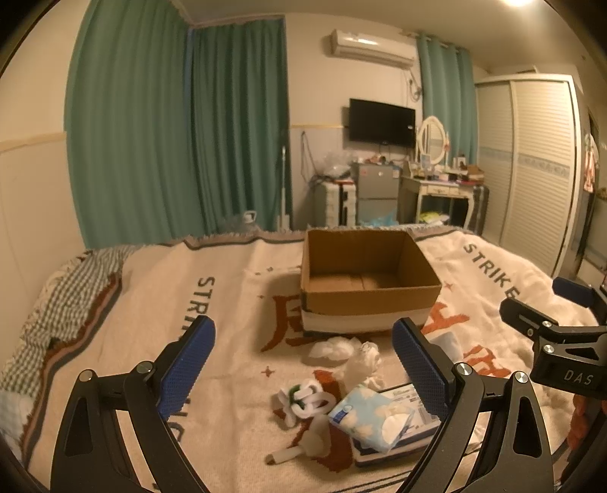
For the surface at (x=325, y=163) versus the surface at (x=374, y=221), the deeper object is the surface at (x=325, y=163).
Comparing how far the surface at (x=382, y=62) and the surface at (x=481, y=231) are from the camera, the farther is the surface at (x=481, y=231).
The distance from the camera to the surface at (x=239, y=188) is 2.14 metres.
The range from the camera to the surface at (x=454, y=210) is 2.18 metres.
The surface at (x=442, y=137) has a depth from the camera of 1.94 metres.
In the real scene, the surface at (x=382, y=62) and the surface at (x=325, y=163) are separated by 1.30 metres, point to point.
